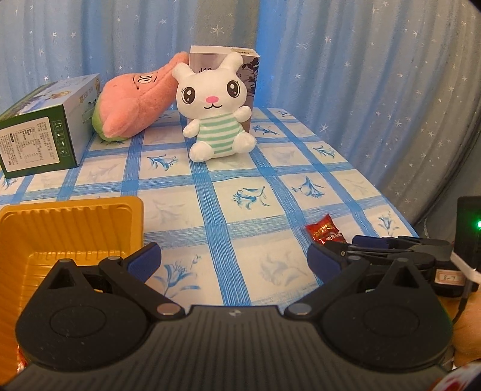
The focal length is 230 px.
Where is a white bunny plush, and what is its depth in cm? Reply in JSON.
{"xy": [211, 98], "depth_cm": 33.9}
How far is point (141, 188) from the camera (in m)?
0.33
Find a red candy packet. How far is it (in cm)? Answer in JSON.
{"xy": [323, 231], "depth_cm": 29.0}
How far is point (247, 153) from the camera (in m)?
0.43
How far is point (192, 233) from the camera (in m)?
0.28
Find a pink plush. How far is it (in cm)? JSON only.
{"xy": [131, 101], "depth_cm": 36.5}
